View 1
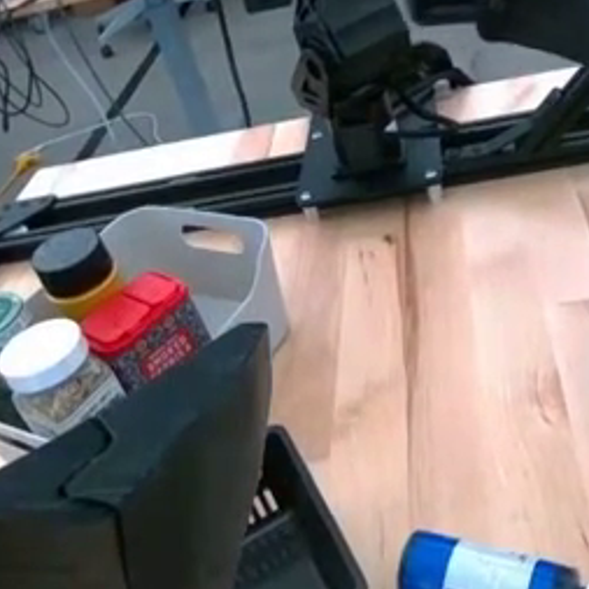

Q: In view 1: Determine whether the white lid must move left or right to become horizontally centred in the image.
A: right
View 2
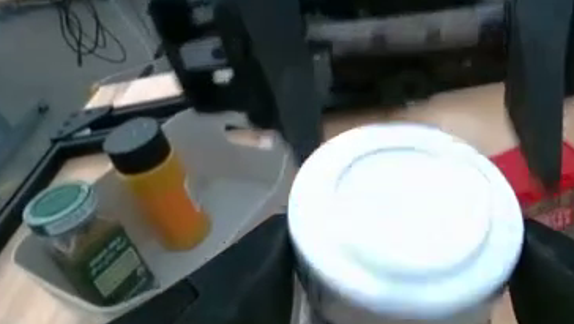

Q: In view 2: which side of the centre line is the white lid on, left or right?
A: right
